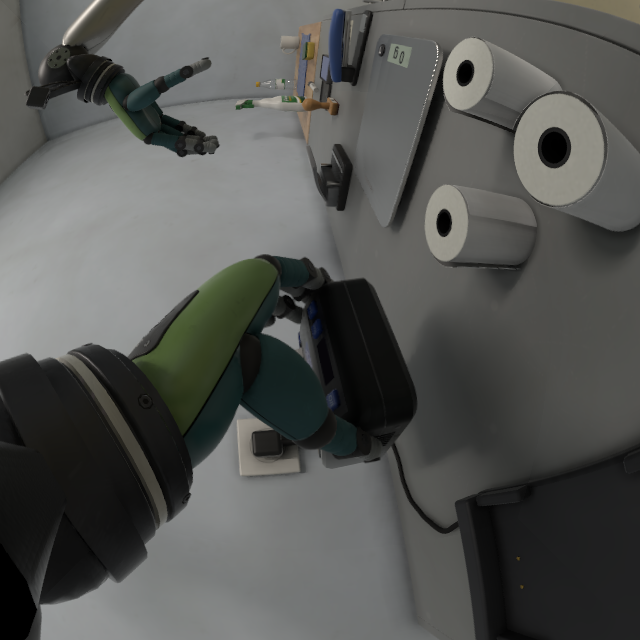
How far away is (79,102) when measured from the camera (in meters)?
1.045

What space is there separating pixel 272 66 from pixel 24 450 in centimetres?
196.0

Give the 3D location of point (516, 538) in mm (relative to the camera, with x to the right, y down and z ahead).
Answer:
(127, 142, 121)

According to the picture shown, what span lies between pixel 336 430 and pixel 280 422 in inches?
1.27

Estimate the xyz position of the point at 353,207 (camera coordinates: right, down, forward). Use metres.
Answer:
(0.059, -0.198, 0.488)

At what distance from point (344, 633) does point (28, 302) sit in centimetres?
90.1

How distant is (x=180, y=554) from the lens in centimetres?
27.4

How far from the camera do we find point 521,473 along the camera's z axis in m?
0.145

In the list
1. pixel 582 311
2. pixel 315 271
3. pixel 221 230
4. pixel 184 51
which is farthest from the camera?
pixel 184 51

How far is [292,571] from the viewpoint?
28.4 cm

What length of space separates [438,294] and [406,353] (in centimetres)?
9.7

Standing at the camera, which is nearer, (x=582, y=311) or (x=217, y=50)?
(x=582, y=311)

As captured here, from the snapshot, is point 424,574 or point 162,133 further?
point 162,133

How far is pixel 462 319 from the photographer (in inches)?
8.65

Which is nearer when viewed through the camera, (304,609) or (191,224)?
(304,609)

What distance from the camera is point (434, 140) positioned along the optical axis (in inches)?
8.74

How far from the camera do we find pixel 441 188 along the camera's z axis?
0.142 metres

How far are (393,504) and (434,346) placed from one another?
25.1 centimetres

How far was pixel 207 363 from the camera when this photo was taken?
0.264ft

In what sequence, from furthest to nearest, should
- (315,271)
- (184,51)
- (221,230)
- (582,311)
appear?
(184,51) > (221,230) > (315,271) > (582,311)

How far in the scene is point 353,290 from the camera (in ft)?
0.637

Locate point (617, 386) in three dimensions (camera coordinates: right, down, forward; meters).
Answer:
(0.141, 0.032, 0.085)

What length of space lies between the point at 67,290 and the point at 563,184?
781 millimetres
